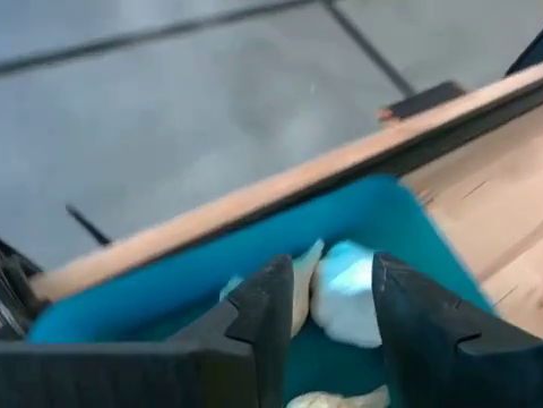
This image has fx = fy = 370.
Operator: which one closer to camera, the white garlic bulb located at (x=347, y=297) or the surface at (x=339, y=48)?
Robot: white garlic bulb located at (x=347, y=297)
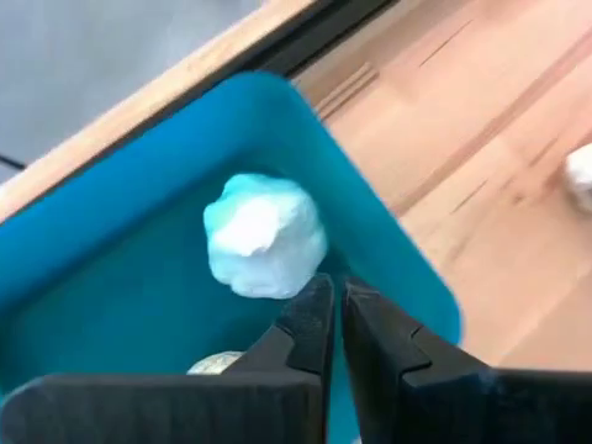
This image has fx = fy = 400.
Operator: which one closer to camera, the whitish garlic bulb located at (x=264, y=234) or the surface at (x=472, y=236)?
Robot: whitish garlic bulb located at (x=264, y=234)
